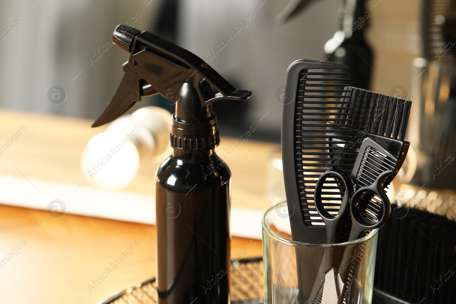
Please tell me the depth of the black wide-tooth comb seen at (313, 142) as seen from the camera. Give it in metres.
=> 0.435m
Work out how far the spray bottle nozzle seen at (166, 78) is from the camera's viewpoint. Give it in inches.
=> 17.6in
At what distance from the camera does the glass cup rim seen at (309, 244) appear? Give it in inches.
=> 16.2in
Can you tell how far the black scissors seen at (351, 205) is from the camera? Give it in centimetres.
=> 41.2cm
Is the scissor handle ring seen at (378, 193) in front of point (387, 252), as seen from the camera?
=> yes
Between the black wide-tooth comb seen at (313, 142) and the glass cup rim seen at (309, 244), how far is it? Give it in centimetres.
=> 7.1cm
